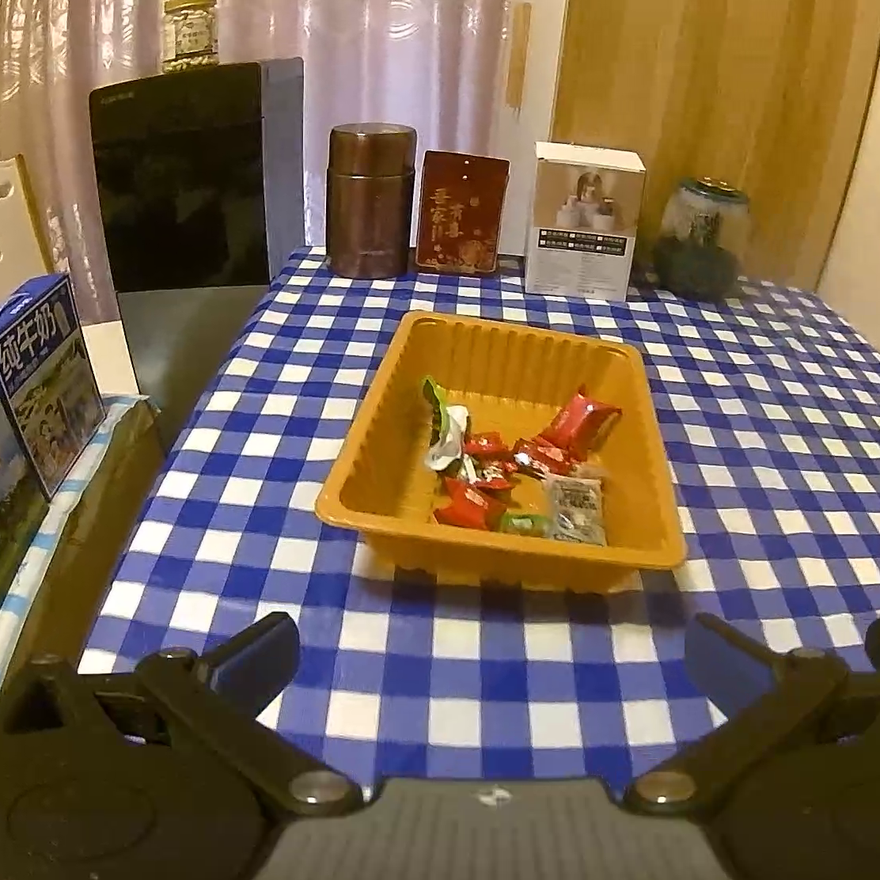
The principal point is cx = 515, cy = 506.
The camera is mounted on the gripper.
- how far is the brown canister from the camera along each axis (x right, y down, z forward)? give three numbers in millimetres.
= (-147, -384, 633)
